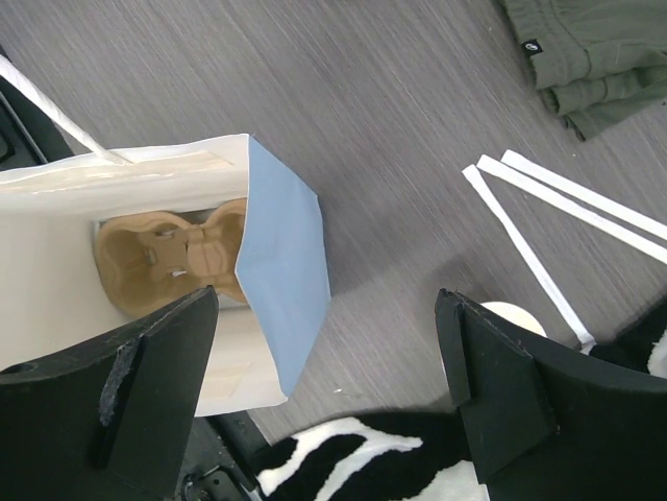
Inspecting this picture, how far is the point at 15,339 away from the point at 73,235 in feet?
0.36

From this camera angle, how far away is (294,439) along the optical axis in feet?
1.42

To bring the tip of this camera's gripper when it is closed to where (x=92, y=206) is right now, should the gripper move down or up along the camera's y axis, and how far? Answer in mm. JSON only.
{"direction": "up", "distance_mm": 52}

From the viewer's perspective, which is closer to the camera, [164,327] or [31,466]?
[31,466]

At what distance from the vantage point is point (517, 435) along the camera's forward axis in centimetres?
8.9

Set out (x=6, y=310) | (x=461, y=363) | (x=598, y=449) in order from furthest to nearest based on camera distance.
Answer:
(x=6, y=310) → (x=461, y=363) → (x=598, y=449)

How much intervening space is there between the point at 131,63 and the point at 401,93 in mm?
291

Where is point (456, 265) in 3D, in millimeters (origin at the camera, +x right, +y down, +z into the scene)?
(127, 16, 424)

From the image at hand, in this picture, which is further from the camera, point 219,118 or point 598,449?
point 219,118

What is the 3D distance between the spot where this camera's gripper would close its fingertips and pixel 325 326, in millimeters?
292

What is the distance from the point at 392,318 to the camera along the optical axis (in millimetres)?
430

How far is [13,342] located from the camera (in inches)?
10.62

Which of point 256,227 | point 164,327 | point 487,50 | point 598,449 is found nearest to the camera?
point 598,449

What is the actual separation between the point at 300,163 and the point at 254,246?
10.43 inches

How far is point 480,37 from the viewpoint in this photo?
414 millimetres

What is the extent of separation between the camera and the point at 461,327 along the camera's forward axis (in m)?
0.13

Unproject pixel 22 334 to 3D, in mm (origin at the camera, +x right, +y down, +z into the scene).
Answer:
(-216, 58, 279)

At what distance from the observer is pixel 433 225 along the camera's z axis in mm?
424

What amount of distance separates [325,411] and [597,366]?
1.287 ft

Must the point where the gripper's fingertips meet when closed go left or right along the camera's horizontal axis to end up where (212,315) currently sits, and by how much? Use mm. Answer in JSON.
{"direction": "left", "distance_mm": 41}

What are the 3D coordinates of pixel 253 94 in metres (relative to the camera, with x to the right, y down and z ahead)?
(-0.086, -0.164, 0.429)

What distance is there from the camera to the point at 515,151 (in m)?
0.42

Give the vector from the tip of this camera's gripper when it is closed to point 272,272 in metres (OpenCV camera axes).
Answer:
(-0.028, -0.007, 0.054)

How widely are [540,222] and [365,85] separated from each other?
23.0cm

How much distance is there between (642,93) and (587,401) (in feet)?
1.50

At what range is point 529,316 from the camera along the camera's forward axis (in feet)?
1.09

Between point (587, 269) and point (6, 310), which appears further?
point (587, 269)
